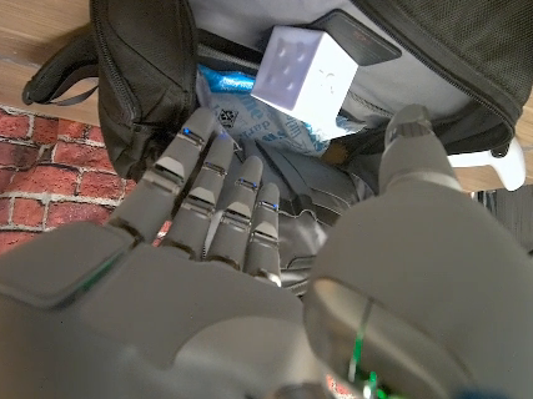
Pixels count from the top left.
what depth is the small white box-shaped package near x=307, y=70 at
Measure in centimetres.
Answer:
It's 19.3 centimetres away.
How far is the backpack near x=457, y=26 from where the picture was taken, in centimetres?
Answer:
15.0 centimetres.
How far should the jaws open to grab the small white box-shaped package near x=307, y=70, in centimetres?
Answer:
That'd be about 7.0 centimetres.
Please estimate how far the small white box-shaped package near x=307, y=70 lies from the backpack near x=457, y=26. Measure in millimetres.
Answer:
They're about 85 millimetres apart.
